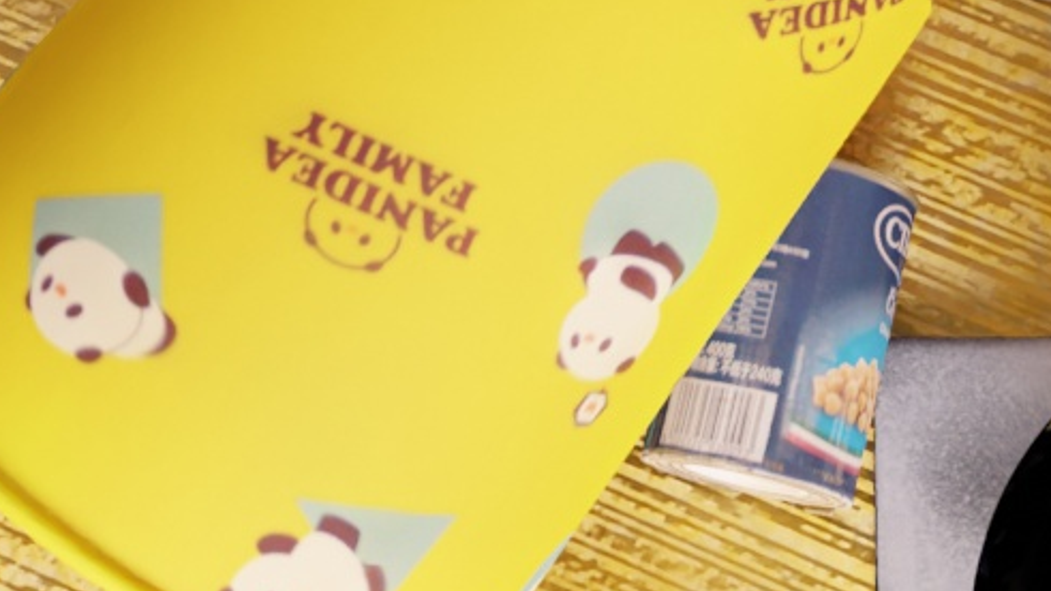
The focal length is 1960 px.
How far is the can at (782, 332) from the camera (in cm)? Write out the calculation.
Endpoints: (836, 162), (748, 495)
Actual span ≈ 11.8 cm
Apparent span = √((836 - 748)² + (495 - 162)²) = 344 px
Distance = focal length × actual span / apparent span = 1960 × 11.8 / 344 = 67.2 cm
